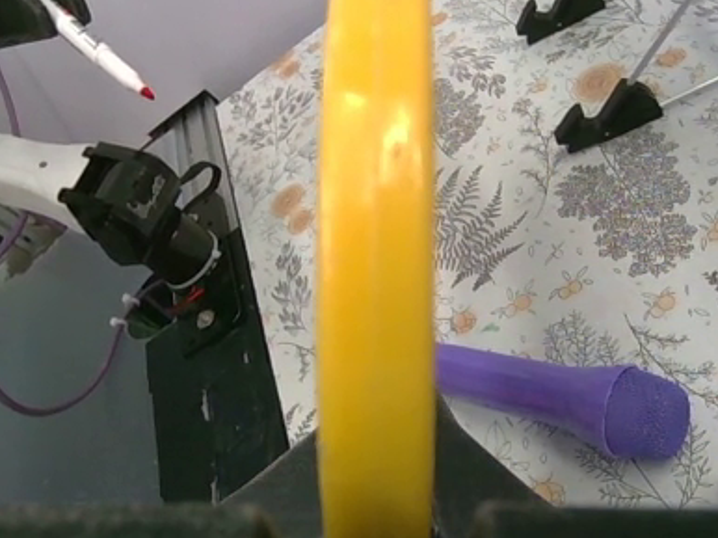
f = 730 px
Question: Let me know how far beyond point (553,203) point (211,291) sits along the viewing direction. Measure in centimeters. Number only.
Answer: 16.8

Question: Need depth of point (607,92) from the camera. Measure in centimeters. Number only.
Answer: 54.9

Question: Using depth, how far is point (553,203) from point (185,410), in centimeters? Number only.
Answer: 34.4

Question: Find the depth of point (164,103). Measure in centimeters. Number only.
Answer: 93.6

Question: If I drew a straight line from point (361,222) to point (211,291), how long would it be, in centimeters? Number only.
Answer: 64.0

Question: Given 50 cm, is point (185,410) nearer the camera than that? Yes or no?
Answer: No.

